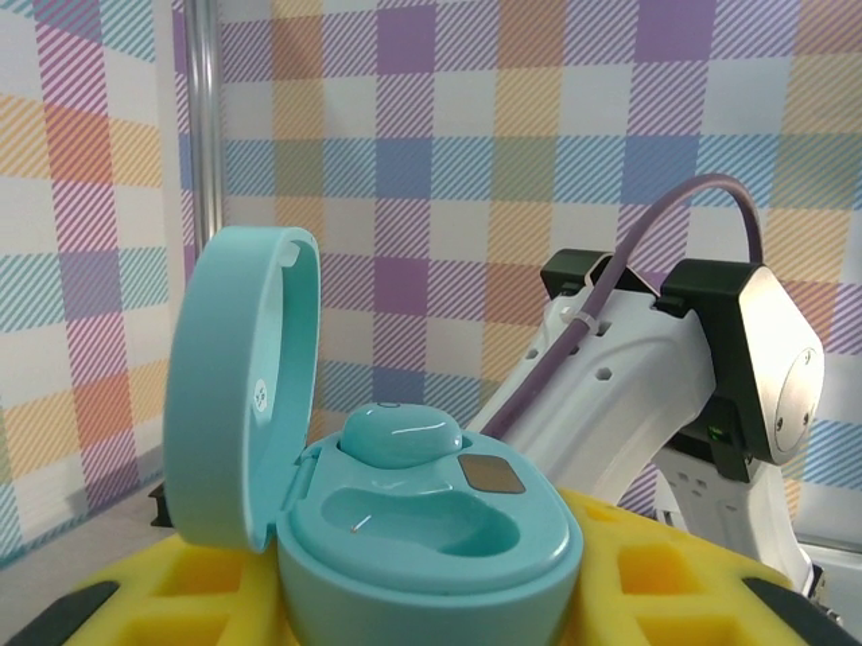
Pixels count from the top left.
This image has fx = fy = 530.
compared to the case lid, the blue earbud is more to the right in this shot.
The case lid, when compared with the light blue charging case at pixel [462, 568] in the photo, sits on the left.
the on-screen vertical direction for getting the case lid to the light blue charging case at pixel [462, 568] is down
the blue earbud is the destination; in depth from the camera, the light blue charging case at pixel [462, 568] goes farther
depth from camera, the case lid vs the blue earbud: closer
